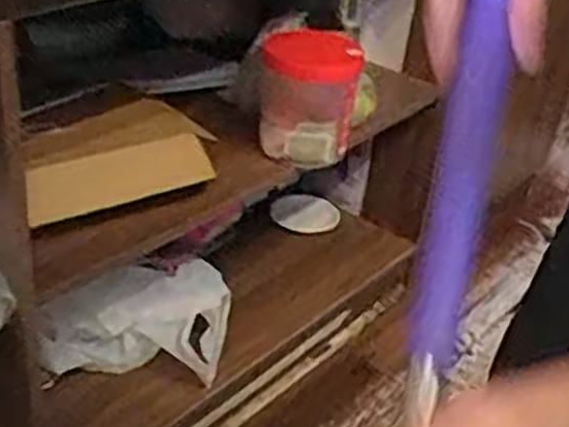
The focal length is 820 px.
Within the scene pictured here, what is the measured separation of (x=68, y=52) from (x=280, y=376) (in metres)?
0.645

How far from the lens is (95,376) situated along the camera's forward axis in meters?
1.203

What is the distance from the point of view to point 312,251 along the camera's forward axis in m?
1.585

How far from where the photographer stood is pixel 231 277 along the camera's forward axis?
1454mm

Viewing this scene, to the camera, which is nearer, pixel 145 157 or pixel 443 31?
pixel 443 31

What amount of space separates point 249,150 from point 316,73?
17.7cm

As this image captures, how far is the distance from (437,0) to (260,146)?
0.692m

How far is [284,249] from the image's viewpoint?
157.5 centimetres

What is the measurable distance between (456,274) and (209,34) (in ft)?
3.104

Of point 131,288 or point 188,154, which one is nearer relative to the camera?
point 188,154

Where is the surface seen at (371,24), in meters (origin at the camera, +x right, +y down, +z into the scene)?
(0.155, -0.338, 1.466)

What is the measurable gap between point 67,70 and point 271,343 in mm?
560

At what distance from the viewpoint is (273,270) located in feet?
5.085

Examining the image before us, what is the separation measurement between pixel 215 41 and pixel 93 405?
0.623m

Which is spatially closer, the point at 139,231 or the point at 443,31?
the point at 443,31

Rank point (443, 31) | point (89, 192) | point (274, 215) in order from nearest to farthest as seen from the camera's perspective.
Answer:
1. point (443, 31)
2. point (89, 192)
3. point (274, 215)

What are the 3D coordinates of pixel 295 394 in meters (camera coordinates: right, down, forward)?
(0.019, 0.308, 1.387)

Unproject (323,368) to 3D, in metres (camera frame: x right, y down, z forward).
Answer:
(0.069, 0.274, 1.439)

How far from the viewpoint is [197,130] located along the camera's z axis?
1115 millimetres

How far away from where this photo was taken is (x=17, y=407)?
3.664 ft

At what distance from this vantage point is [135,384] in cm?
122.3

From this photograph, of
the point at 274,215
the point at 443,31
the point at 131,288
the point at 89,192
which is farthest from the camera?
the point at 274,215

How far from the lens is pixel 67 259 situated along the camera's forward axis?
0.940 meters
